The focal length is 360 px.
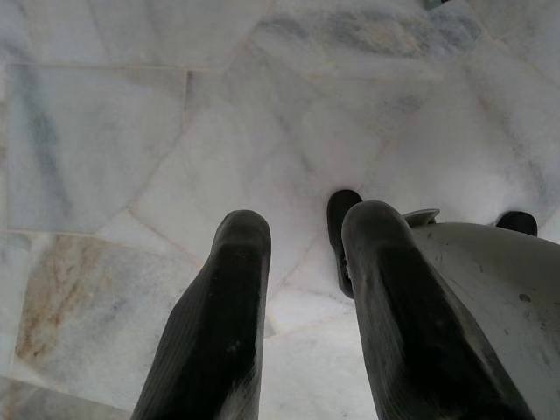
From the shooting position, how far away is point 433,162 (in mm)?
631

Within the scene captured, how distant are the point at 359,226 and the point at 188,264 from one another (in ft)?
2.015

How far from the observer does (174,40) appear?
2.164 feet

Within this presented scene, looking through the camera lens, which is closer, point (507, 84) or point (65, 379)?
point (507, 84)

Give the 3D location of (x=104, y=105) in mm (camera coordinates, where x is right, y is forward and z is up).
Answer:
(-334, 667, 193)

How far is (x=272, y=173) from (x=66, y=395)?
0.595 meters

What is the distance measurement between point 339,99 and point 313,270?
1.027 ft

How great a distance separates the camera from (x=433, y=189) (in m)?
0.632

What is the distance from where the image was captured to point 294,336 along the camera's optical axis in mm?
661

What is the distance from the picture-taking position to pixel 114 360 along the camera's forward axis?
0.688 metres

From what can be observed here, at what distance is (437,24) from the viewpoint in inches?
24.77

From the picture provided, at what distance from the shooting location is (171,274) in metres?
0.670

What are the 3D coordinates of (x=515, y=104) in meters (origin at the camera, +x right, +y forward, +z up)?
(0.411, 0.624, 0.183)

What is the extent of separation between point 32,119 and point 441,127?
762 millimetres

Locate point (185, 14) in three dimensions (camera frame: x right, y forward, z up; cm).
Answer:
(-17.9, 65.7, 35.9)

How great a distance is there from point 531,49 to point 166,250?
29.37 inches

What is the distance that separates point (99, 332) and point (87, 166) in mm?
321

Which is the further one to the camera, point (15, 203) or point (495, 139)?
point (15, 203)

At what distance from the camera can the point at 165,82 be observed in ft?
2.176

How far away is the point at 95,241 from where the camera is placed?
2.223 feet

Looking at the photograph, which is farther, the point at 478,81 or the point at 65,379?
the point at 65,379
